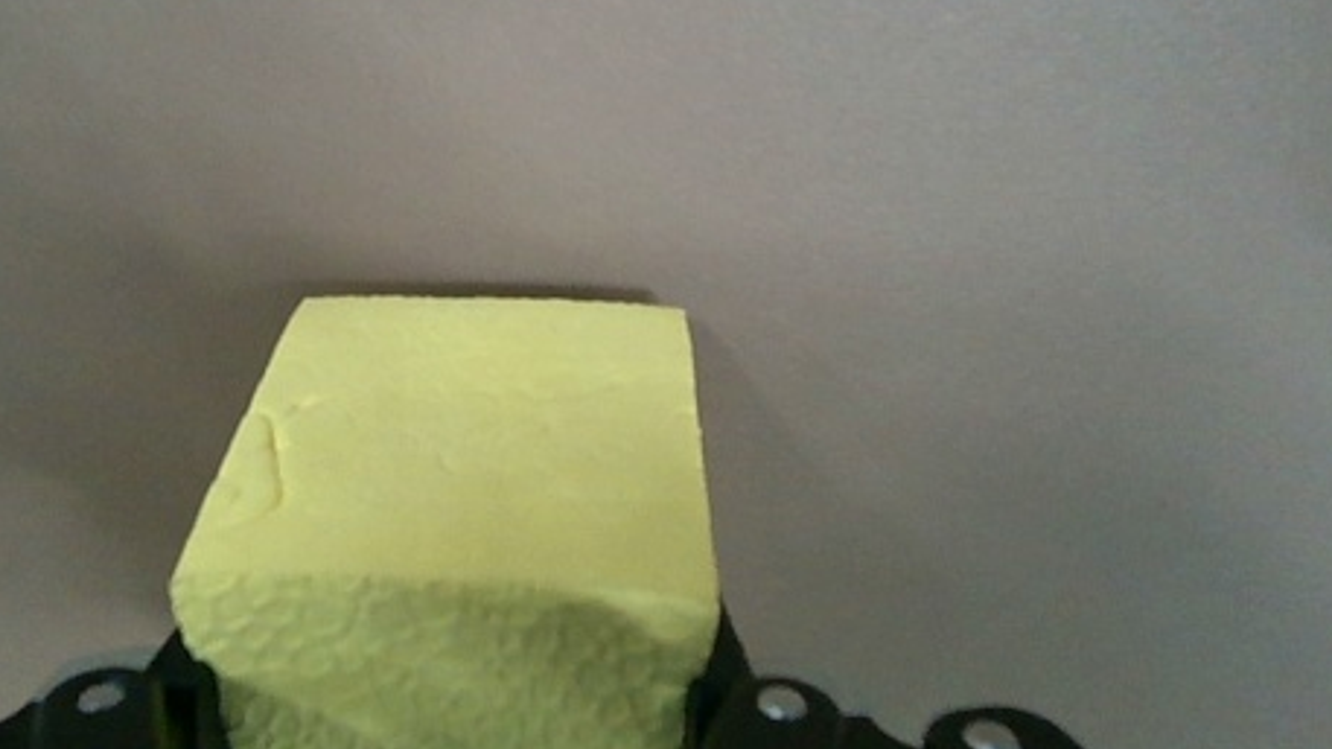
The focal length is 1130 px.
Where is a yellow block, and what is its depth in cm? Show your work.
Pixel: (447, 590)
Opposite edges: (173, 595), (715, 595)
Size in the image = 715 - 173 = 542 px
Actual size ≈ 5.6 cm
Distance from the camera = focal length · actual size / size in the image = 1130 · 5.6 / 542 = 11.7 cm
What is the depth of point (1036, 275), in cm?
17.6
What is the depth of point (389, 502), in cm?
12.3
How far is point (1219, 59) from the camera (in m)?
0.165
